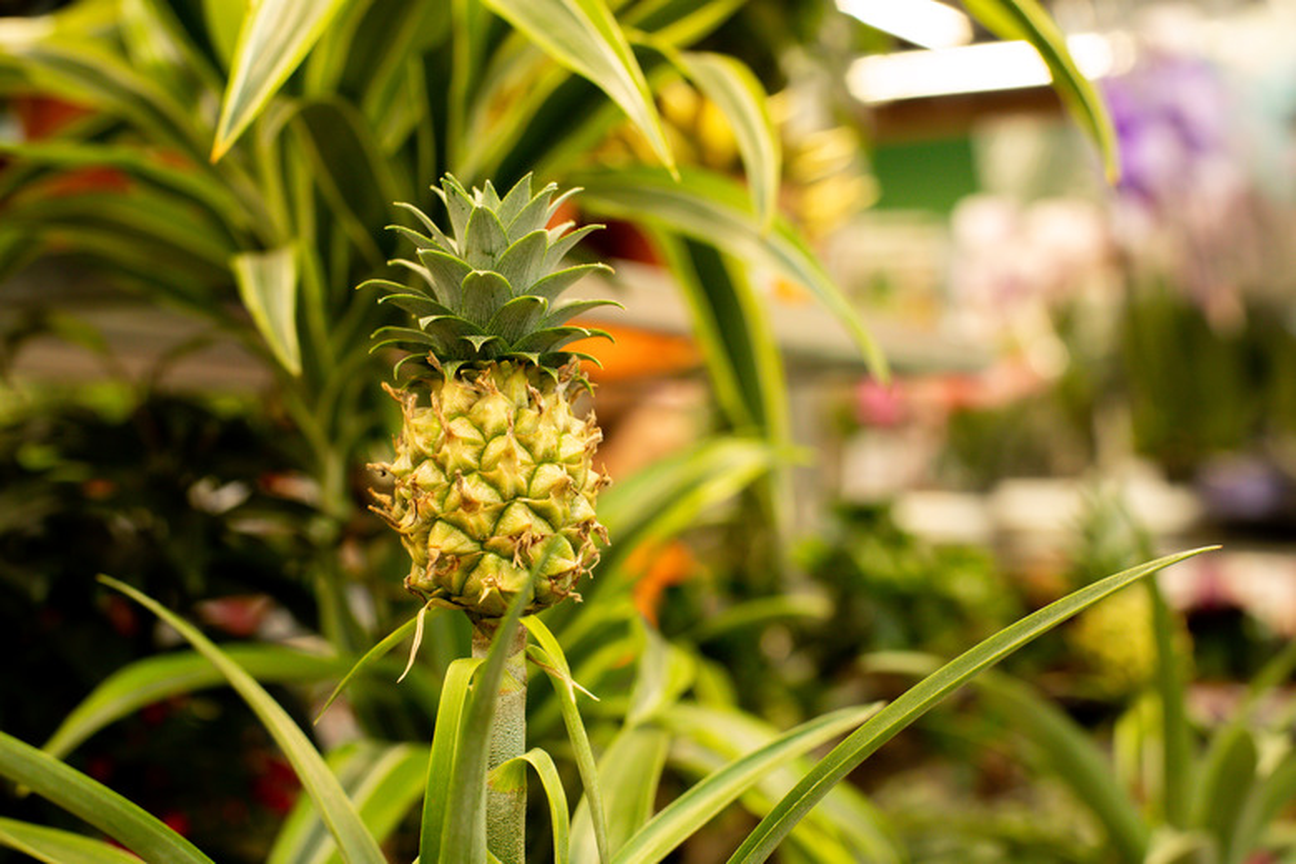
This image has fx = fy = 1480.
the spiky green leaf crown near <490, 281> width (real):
9.1 cm.
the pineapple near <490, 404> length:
16.1 cm.
